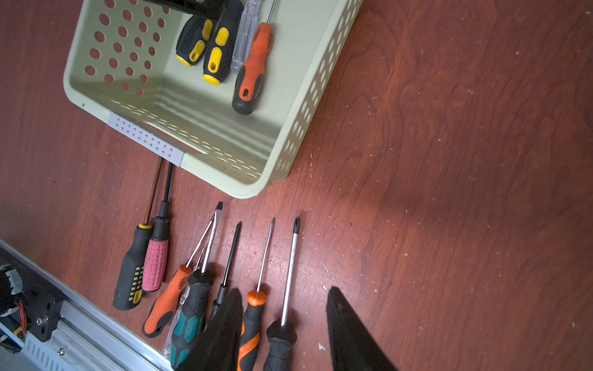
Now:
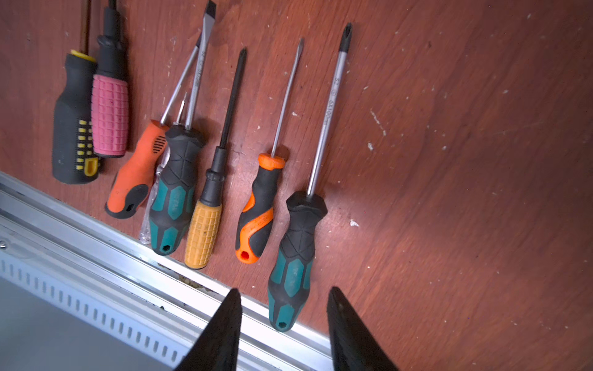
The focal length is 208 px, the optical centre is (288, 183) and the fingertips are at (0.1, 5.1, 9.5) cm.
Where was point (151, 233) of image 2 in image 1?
[171, 351]
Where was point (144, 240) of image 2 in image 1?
[165, 354]
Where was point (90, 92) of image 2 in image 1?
[146, 250]
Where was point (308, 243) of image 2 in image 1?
[282, 367]
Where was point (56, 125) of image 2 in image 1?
[122, 271]
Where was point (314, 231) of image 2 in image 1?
[292, 352]
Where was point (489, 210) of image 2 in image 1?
[421, 341]
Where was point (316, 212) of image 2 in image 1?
[285, 343]
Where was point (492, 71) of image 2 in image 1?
[393, 241]
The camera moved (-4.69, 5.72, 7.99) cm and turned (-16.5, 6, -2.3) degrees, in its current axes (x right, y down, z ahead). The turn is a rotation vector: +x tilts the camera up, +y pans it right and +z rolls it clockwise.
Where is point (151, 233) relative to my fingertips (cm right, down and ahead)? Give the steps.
In image 1: (171, 351)
Lens distortion: small, but non-square pixels can throw off triangulation
Depth ~ 16.4 cm
Right of the camera ~ -10.8 cm
Down from the camera ~ 3.7 cm
From the fingertips = (right, down, depth) - fingertips = (-10.8, 3.7, 16.4) - (0.1, 5.1, 9.5) = (-10.9, -1.4, 6.9) cm
Between the fingers? no
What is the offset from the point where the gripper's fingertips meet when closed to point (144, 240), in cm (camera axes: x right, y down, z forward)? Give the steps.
In image 1: (165, 354)
Lens distortion: small, but non-square pixels can throw off triangulation
Depth ~ 18.4 cm
Right of the camera ~ -12.8 cm
Down from the camera ~ 4.8 cm
From the fingertips = (right, down, depth) - fingertips = (-12.8, 4.8, 18.4) - (0.1, 5.1, 9.5) = (-12.9, -0.3, 8.9) cm
Between the fingers? no
